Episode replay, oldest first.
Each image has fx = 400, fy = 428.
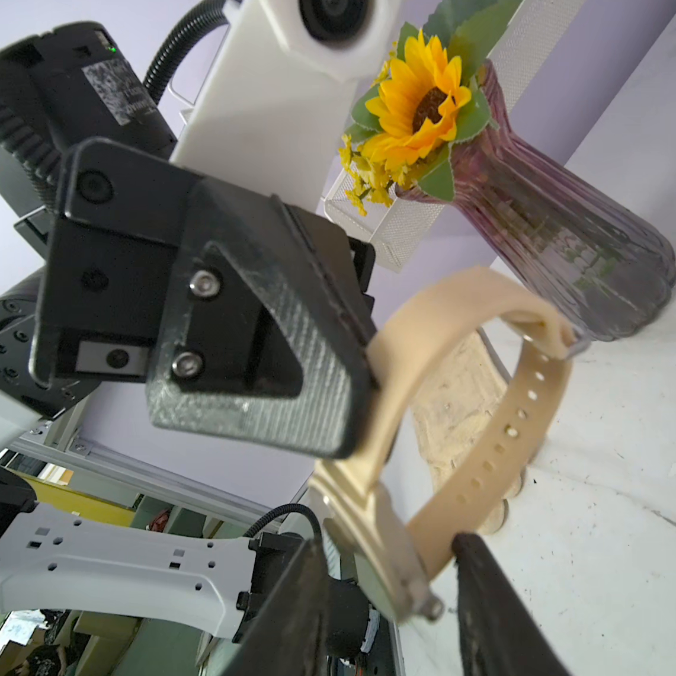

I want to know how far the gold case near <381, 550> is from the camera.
6.9 cm
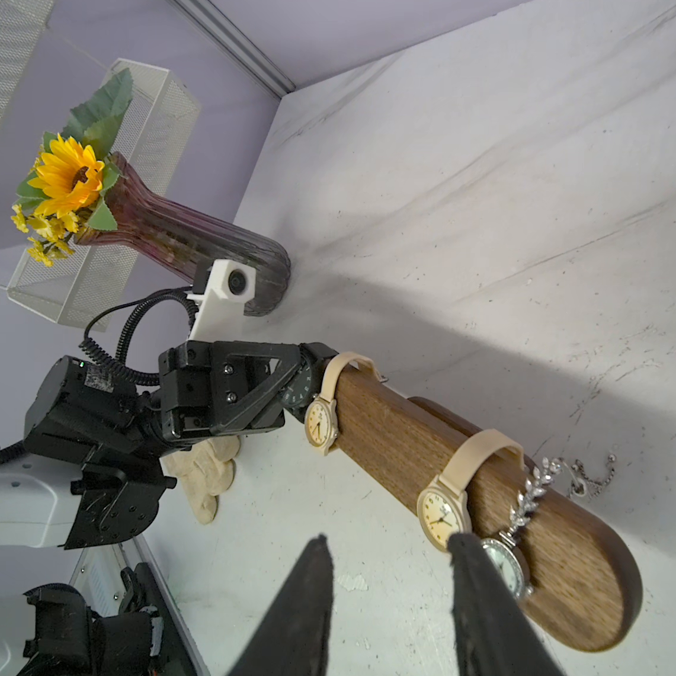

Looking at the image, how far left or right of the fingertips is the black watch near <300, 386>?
left 6.8 cm
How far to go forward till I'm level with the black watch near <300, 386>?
18.7 cm
